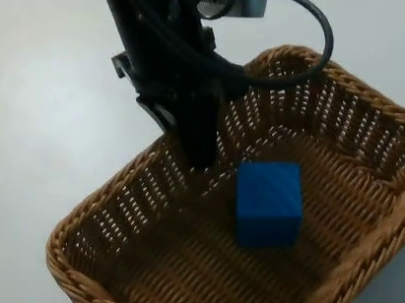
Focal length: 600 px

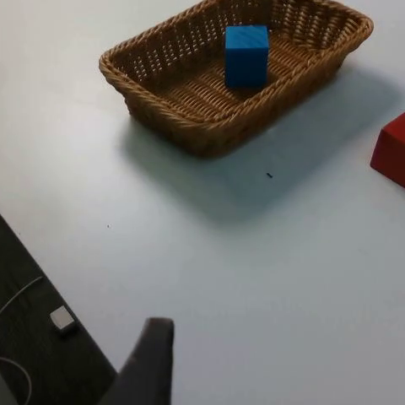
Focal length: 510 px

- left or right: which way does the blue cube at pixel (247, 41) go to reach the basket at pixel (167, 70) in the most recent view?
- Left
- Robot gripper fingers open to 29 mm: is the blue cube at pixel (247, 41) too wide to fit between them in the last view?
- Yes
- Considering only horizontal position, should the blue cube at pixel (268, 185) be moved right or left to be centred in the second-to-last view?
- Left
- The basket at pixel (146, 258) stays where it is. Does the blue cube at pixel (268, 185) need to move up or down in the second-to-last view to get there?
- Down
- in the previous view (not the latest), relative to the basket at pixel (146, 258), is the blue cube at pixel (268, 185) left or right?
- Right
